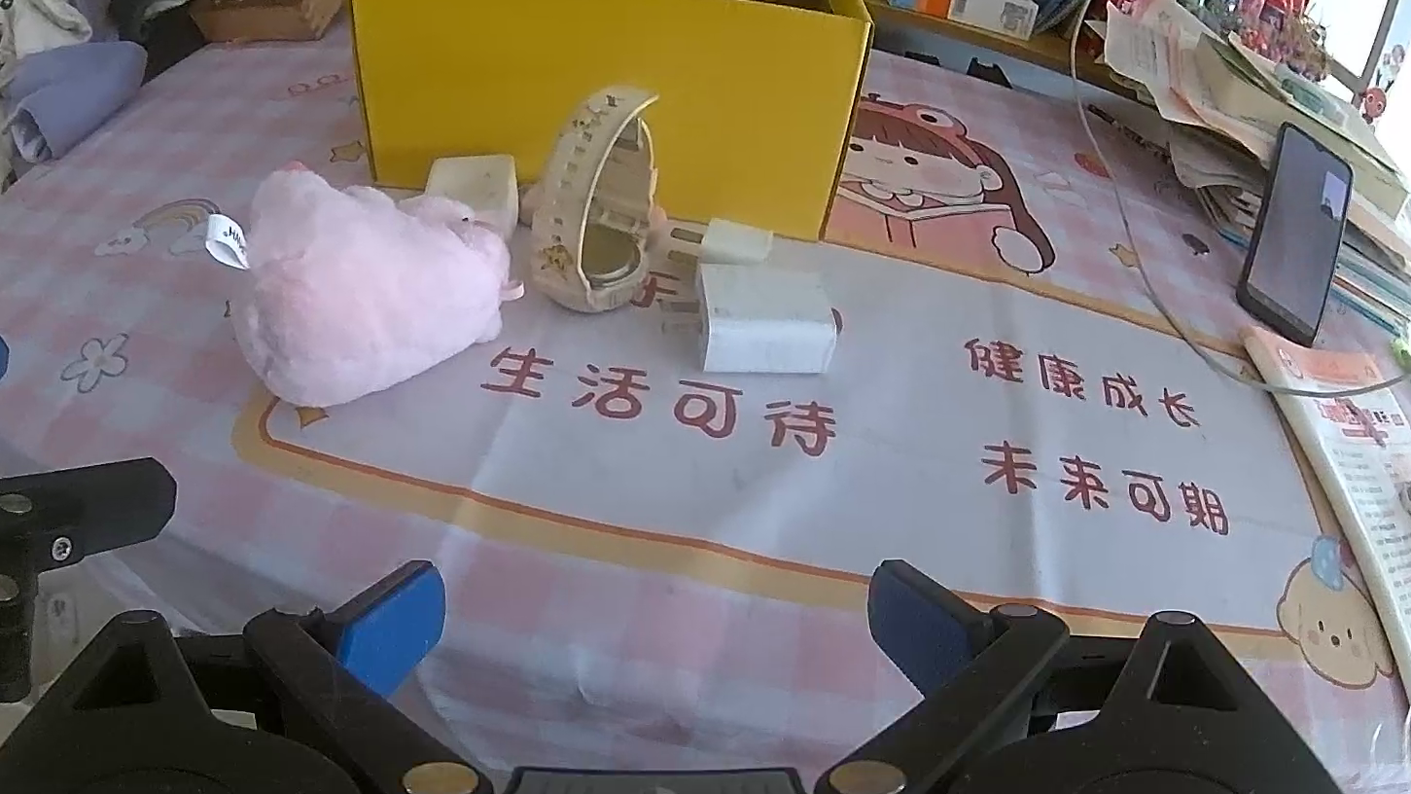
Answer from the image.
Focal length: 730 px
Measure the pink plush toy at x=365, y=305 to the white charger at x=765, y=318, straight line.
Looks like 14.2 cm.
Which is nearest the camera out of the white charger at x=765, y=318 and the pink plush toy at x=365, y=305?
The pink plush toy sits closer.
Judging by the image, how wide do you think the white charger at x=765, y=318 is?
I'd put it at 5.2 cm.
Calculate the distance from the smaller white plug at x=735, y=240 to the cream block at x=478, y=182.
Estimated: 11.9 cm.
